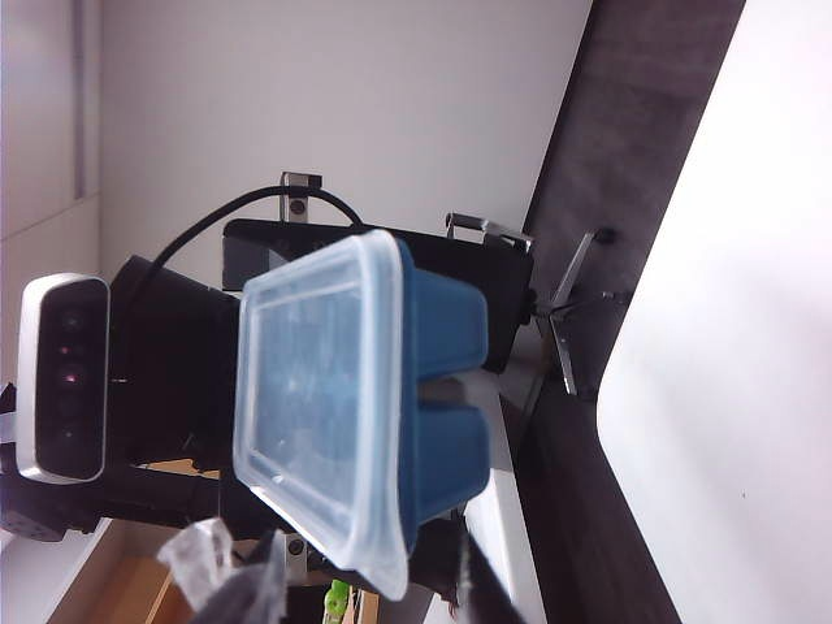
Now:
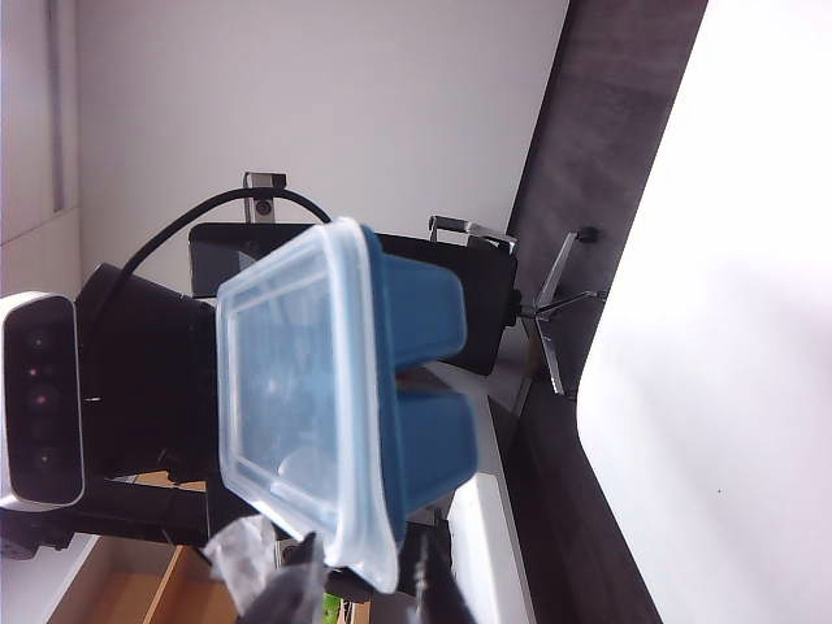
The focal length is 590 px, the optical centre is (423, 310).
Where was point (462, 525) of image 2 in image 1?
[479, 523]
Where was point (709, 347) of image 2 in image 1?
[735, 357]
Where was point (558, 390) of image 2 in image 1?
[571, 390]
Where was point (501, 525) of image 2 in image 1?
[519, 525]
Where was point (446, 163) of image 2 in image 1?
[464, 160]
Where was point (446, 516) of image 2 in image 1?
[463, 513]
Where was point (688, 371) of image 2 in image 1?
[713, 380]
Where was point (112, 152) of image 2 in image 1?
[133, 142]
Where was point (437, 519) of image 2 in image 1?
[454, 515]
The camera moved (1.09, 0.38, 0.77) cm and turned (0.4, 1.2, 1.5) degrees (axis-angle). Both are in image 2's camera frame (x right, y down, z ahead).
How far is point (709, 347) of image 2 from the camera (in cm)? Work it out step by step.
In image 1: (735, 357)
Lens distortion: small
With the camera's turn undone = (735, 357) rotated by (-0.4, -1.2, -1.5) degrees = (721, 353)
Parallax in x = 721 - 709 = 12 px
Pixels from centre = 721 - 423 = 298 px
Depth = (focal length × move right - pixels from centre × move ahead) / parallax = (590 × 1.09 - 298 × 0.77) / 12 = (643.1 - 229.46) / 12 = 413.64 / 12 = 34.5 cm
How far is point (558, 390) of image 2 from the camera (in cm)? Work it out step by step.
In image 1: (571, 390)
Lens distortion: small
With the camera's turn undone = (571, 390) rotated by (-0.4, -1.2, -1.5) degrees = (560, 390)
Parallax in x = 560 - 558 = 2 px, too small to triangulate
Depth ≈ 237.0 cm
